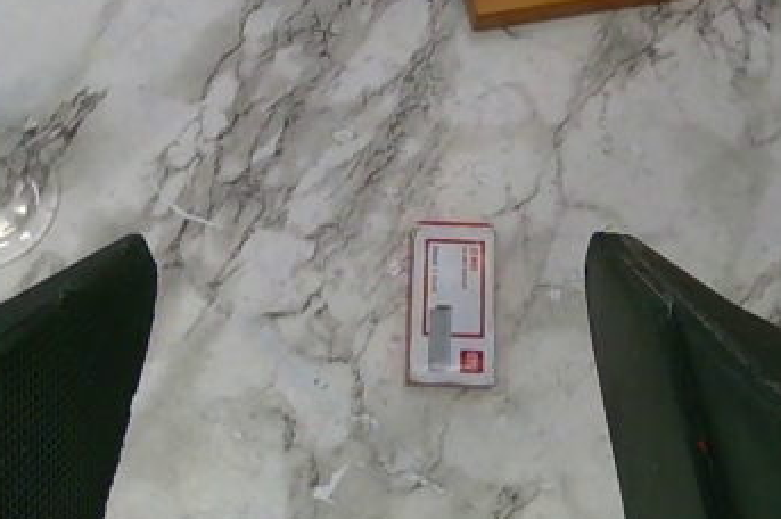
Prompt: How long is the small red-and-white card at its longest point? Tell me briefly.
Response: 69 mm end to end.

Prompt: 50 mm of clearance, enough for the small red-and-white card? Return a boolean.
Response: True

